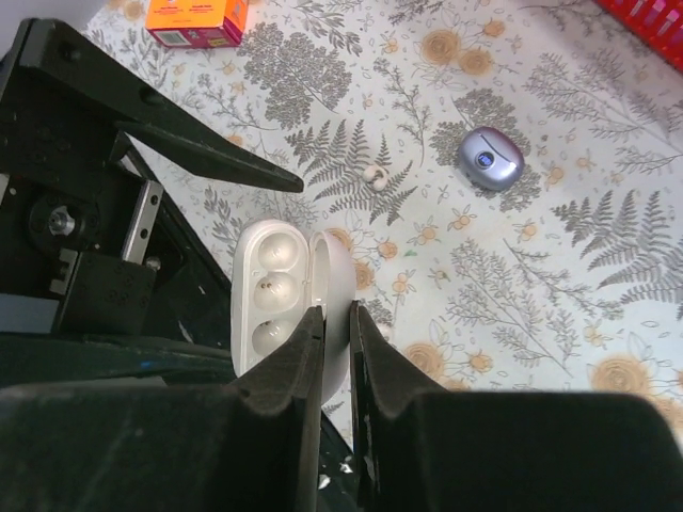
is the spot at pixel (338,238) nearer to camera compared to the spot at pixel (191,396)
Yes or no? no
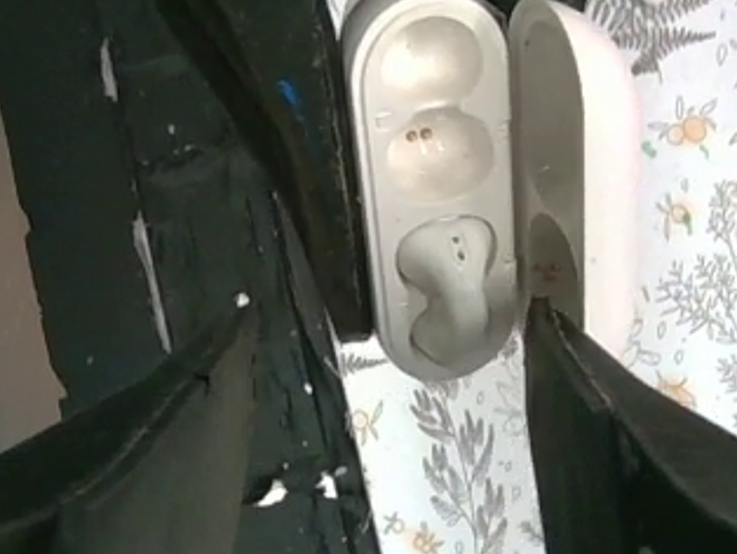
is the spot at pixel (458,360) nearer to camera compared to the spot at pixel (637,503)
Yes or no? no
